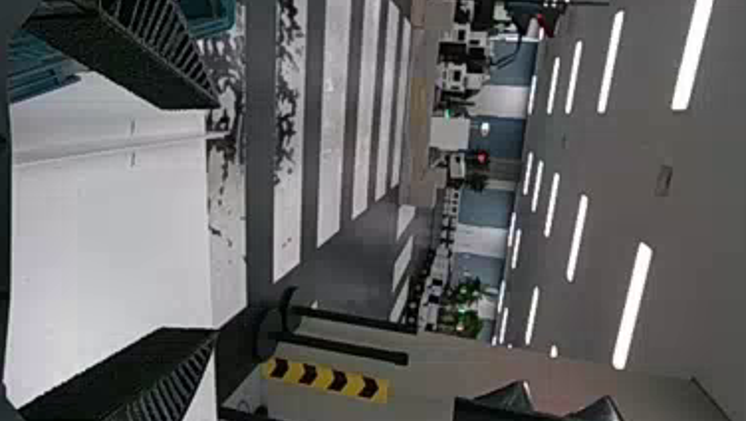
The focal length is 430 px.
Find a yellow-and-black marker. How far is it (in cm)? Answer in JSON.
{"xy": [352, 384], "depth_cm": 252.7}
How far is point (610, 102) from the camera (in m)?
5.42
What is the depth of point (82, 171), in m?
0.44
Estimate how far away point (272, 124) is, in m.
2.41
